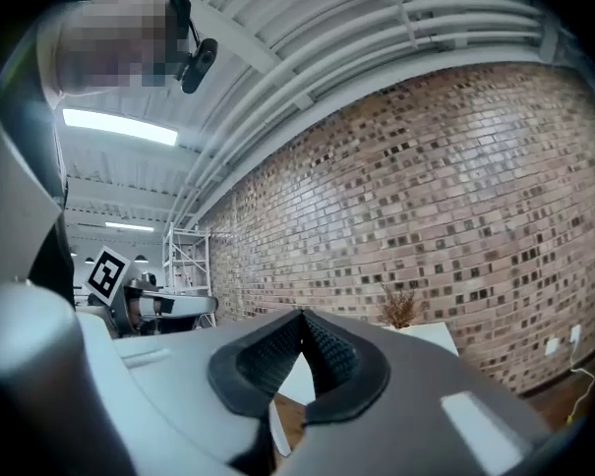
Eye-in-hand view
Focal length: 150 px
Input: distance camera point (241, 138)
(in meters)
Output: 1.392 meters.
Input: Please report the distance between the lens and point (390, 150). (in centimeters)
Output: 75.5 centimeters.
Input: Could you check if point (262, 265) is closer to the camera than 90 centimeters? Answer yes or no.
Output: No.
